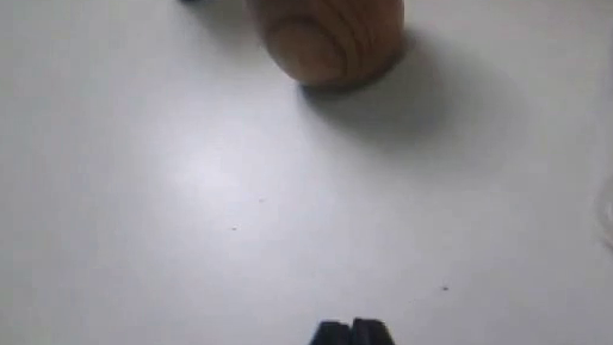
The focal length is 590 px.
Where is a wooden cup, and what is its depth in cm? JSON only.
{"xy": [326, 6], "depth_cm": 25.6}
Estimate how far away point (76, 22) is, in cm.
41.5
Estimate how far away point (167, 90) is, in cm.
35.0
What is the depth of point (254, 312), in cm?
25.2
